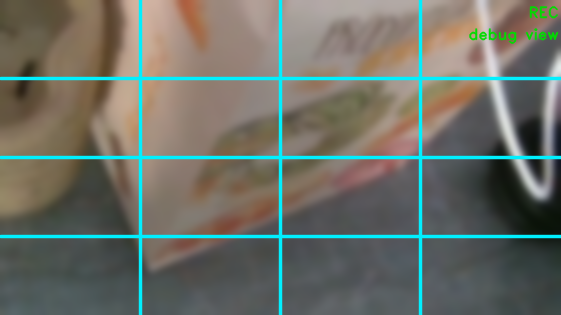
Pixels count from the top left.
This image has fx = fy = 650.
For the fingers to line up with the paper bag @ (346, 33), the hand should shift 11 mm right.
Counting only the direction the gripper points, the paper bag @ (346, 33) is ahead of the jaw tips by 130 mm.
